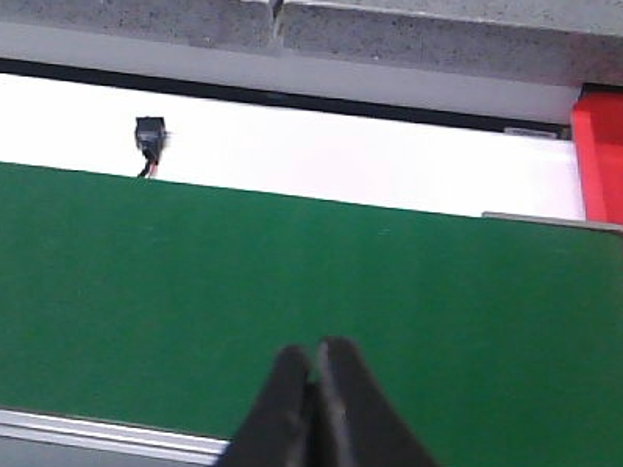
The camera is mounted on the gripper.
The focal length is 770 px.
Input: Let me check the distance from the surface at [91, 86] to the surface at [322, 108].
Output: About 7.2in.
Input: i need the depth for the surface at [91, 86]
Output: About 23.8in.
Input: what is distance between the surface at [131, 91] and the surface at [220, 94]
Output: About 2.8in.
Input: Report the point-to-point distance between the surface at [380, 50] and the surface at [587, 86].
Output: About 5.8in.
Input: Work out whether the surface at [177, 211] or the surface at [587, 86] is the more distant one.
Output: The surface at [587, 86].
Input: Depth reading at the surface at [131, 91]?
Output: About 23.6in.
Input: What's the distance from my viewpoint to the surface at [220, 94]?
Output: About 23.6in.
